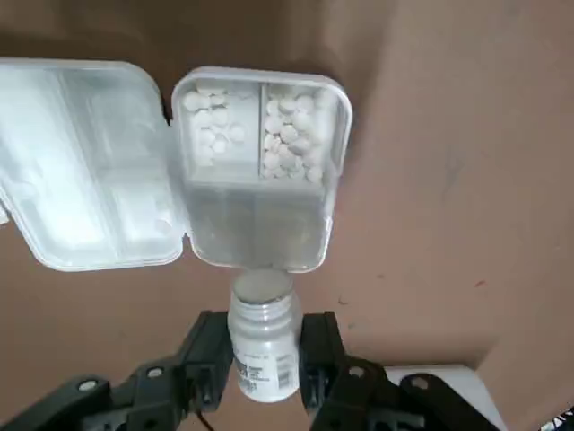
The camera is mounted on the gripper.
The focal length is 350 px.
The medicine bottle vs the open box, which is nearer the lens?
The medicine bottle.
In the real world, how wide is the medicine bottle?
2.6 cm.
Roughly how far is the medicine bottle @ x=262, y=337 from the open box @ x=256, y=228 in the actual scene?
7.4 cm.
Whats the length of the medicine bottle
5.3 cm.
